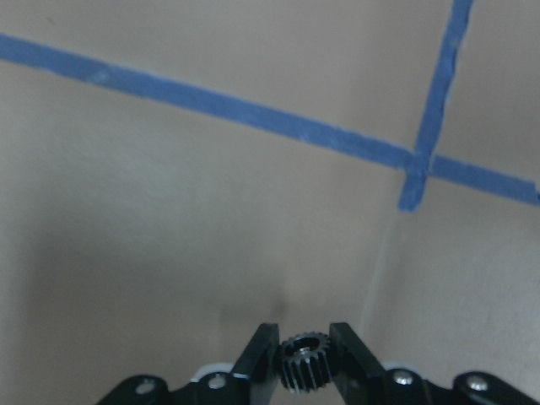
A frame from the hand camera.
The estimated depth of point (305, 131) from the camera is 168 mm.
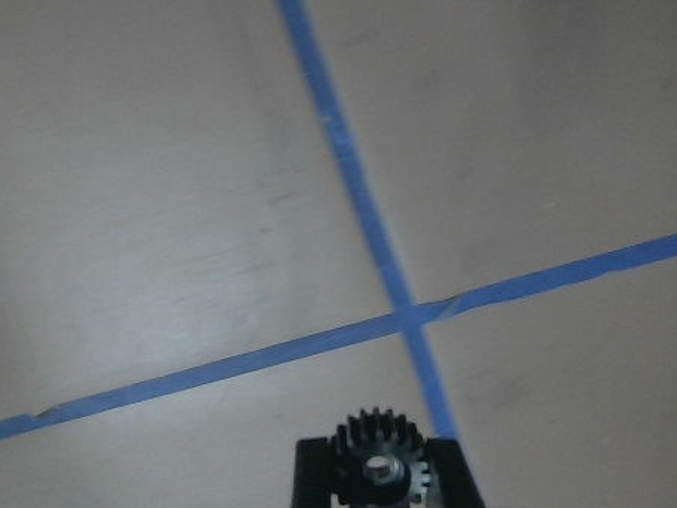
The estimated depth of point (255, 189) from the camera is 289 mm.
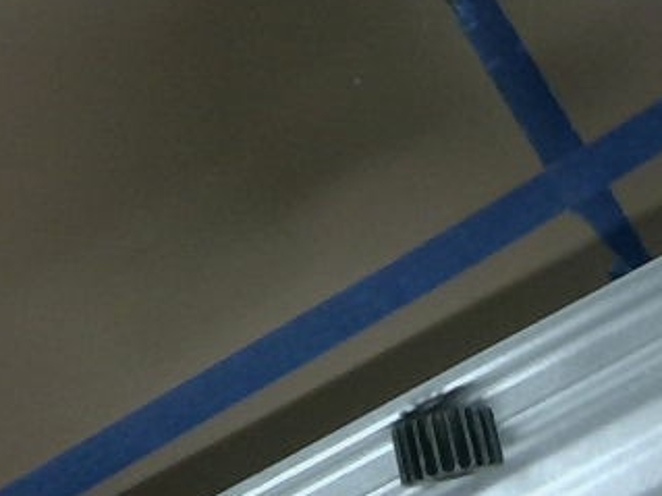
The estimated depth of point (509, 175) from the camera is 211 mm.
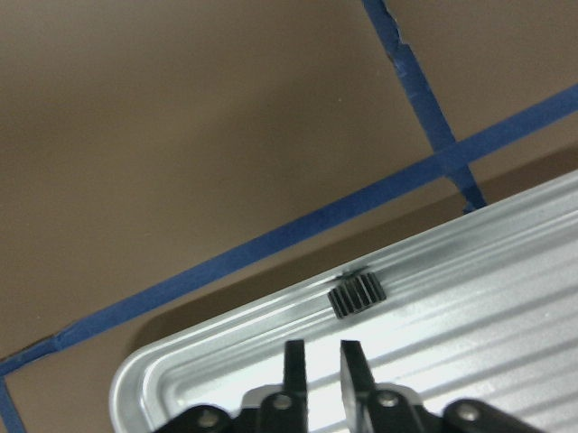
The estimated depth of point (110, 119) from the camera is 199 mm.
